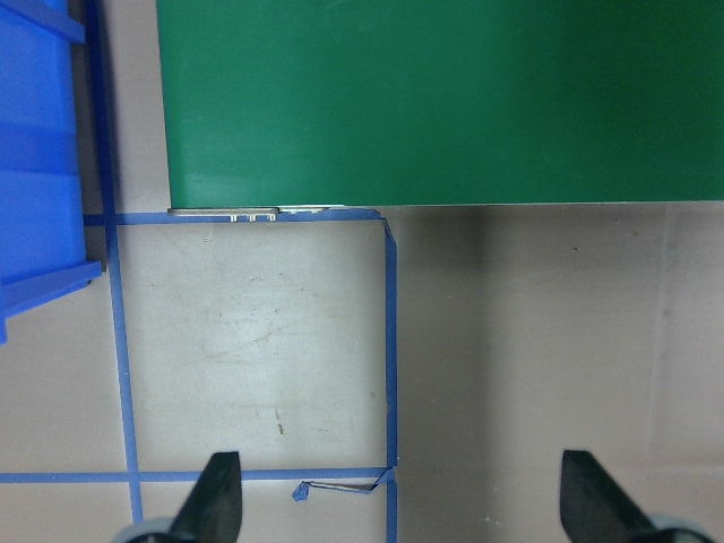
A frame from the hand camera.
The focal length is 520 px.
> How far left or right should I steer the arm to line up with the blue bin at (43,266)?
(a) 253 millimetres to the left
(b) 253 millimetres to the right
(a) 253 millimetres to the left
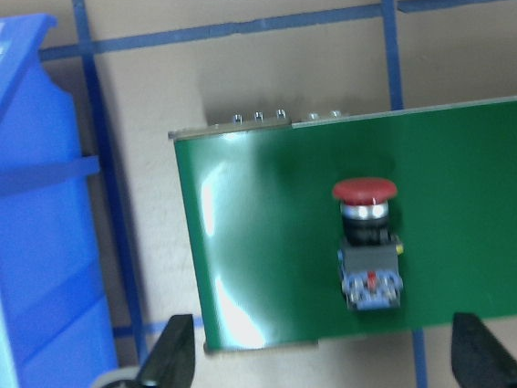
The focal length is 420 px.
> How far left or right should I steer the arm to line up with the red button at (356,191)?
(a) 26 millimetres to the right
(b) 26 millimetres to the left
(a) 26 millimetres to the right
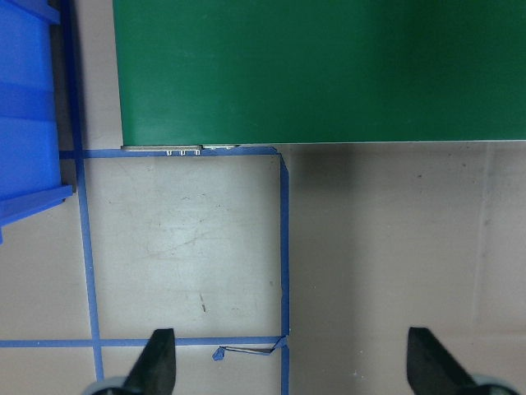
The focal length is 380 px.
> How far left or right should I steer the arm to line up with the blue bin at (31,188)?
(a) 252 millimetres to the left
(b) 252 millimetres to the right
(a) 252 millimetres to the left
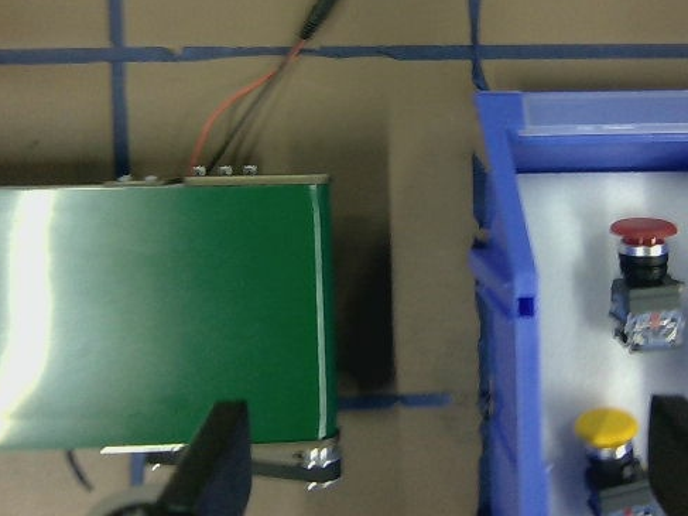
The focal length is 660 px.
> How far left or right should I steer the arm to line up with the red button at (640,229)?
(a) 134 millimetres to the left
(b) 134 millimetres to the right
(b) 134 millimetres to the right
